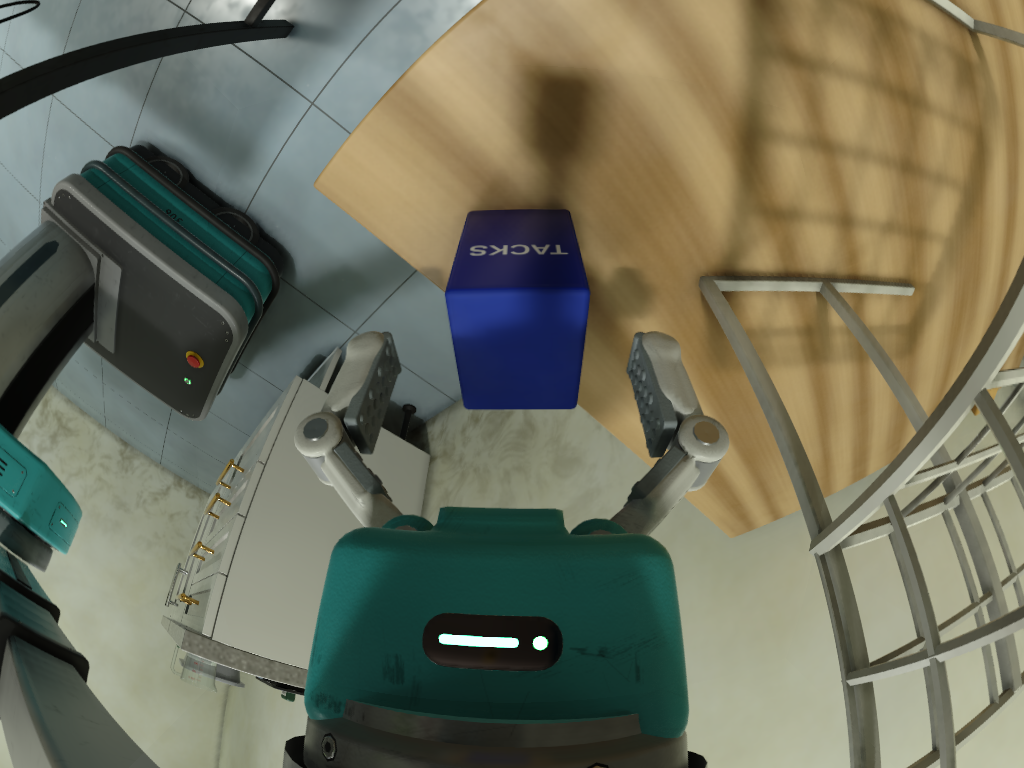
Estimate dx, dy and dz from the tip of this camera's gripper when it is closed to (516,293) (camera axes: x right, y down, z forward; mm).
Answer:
(1, -13, -13)

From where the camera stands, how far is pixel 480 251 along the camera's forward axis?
122 millimetres

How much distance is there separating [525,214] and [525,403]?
0.229 feet

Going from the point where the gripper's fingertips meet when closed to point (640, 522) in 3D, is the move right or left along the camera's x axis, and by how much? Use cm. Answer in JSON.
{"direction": "right", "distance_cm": 2.6}

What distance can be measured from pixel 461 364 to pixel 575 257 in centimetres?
4.8

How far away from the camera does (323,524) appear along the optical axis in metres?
0.746

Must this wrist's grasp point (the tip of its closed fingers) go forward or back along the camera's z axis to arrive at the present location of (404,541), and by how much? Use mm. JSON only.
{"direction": "back", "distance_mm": 61}

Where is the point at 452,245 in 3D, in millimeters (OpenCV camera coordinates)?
(-25, -57, 159)

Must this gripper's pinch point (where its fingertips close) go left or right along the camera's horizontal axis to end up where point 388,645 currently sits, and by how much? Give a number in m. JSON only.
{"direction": "left", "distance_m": 0.017}

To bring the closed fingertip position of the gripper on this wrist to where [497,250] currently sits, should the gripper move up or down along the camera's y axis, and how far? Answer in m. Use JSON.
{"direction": "up", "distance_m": 0.031}

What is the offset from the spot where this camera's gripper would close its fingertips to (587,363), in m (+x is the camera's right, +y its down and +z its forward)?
(0.039, 0.000, 0.087)

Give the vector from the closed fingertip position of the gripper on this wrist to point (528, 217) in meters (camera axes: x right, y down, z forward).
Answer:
(0.006, -0.050, 0.020)

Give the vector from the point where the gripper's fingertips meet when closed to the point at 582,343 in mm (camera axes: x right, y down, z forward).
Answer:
(21, -1, -1)

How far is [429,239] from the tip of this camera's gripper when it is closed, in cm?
7.0

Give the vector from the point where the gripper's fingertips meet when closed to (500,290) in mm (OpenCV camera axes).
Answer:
(-3, -14, -13)

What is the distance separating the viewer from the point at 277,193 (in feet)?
2.248

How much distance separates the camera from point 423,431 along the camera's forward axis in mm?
1194

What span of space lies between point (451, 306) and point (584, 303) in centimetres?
3.6

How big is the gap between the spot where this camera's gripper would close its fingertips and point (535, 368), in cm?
1.1

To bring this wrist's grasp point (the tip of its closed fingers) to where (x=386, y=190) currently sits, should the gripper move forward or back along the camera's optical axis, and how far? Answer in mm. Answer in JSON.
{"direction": "forward", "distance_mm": 21}
